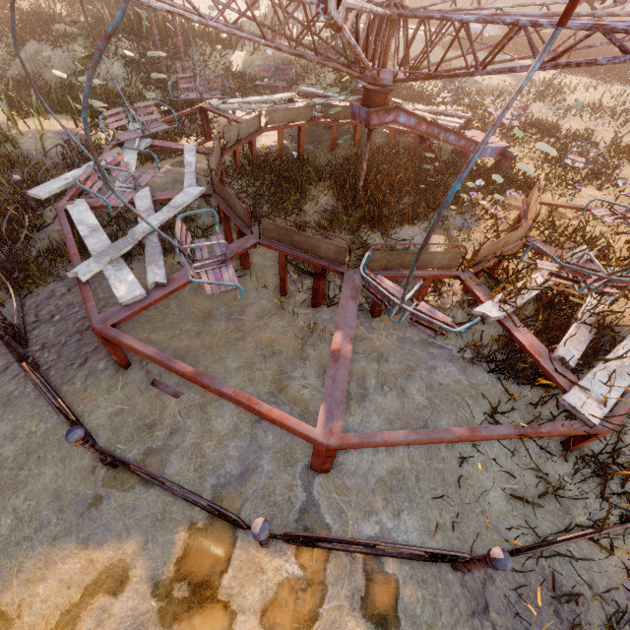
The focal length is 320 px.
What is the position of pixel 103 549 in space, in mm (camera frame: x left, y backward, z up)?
(2150, -3207, -2390)

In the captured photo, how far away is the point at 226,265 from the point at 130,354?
2.21 m

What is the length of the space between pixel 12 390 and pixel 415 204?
7.70m

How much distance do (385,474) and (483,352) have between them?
8.07 ft

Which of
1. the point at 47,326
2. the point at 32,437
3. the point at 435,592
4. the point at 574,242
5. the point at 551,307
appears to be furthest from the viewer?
the point at 574,242

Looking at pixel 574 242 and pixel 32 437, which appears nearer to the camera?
pixel 32 437

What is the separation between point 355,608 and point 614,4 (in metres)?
10.6

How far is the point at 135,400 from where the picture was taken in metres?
4.30

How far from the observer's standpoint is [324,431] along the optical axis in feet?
10.6

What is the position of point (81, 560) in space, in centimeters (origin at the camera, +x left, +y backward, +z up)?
(233, -314, -245)

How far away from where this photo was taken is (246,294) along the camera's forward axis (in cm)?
613

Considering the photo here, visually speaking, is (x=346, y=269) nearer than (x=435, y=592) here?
No

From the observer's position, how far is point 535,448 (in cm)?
399

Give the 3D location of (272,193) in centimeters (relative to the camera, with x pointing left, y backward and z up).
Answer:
(109, -802, 310)

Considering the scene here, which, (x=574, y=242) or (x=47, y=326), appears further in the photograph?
(x=574, y=242)

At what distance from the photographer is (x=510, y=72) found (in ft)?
10.9

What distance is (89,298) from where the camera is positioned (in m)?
4.18

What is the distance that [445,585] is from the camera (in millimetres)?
3182

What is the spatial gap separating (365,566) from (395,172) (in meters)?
8.57

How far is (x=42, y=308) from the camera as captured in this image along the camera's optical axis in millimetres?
5137

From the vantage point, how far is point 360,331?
5434 millimetres

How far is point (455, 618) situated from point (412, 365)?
2731 mm

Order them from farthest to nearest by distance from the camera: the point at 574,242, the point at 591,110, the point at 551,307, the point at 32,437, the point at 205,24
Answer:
1. the point at 591,110
2. the point at 574,242
3. the point at 551,307
4. the point at 32,437
5. the point at 205,24
